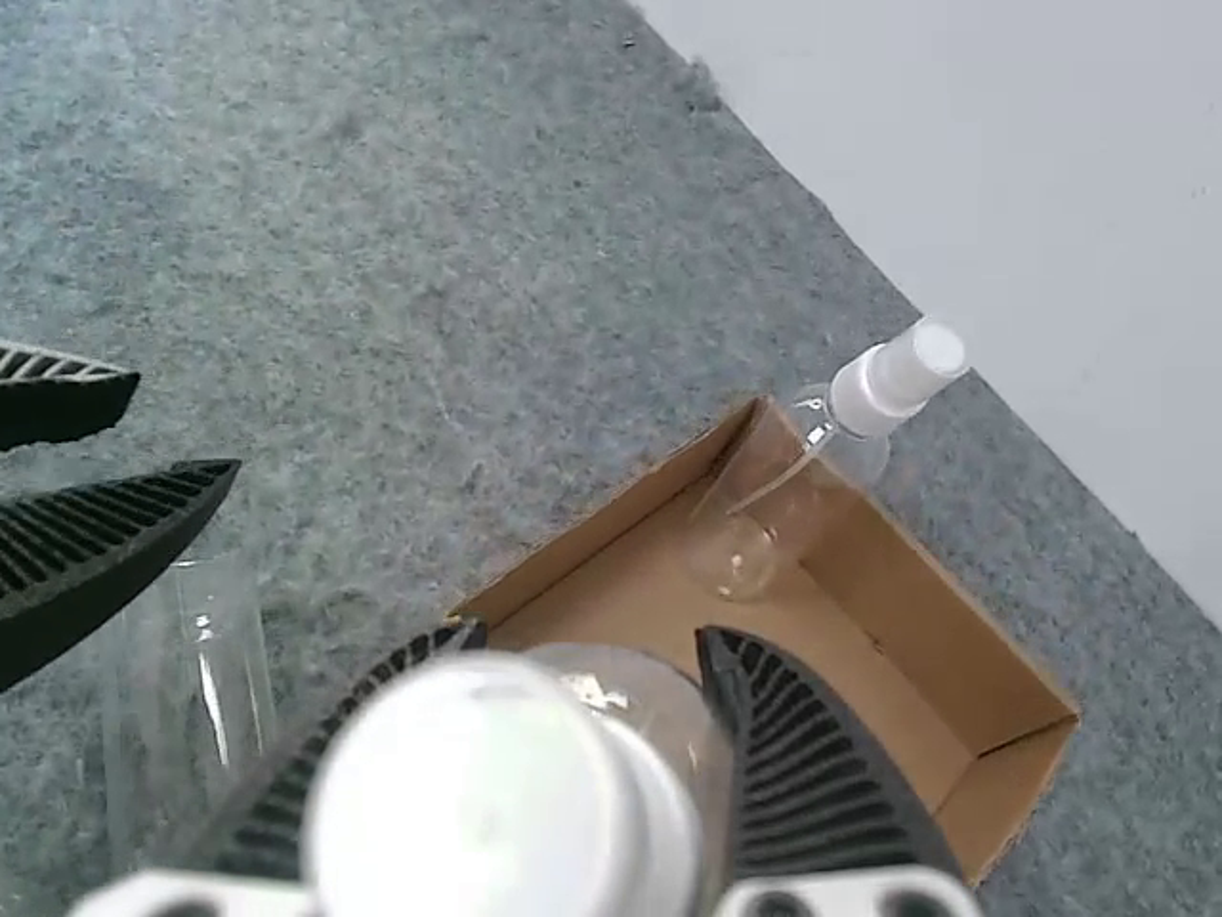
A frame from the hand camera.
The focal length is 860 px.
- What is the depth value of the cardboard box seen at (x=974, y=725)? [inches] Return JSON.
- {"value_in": 13.0}
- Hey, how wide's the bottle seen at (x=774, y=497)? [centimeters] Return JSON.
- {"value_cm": 3.7}
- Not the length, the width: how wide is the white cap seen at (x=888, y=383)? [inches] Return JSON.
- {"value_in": 0.8}
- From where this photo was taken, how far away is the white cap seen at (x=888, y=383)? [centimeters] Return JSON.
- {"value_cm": 23.5}
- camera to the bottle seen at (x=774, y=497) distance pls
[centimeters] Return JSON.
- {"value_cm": 30.4}
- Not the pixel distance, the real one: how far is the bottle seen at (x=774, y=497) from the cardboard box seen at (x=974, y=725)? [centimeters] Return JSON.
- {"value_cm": 12.3}
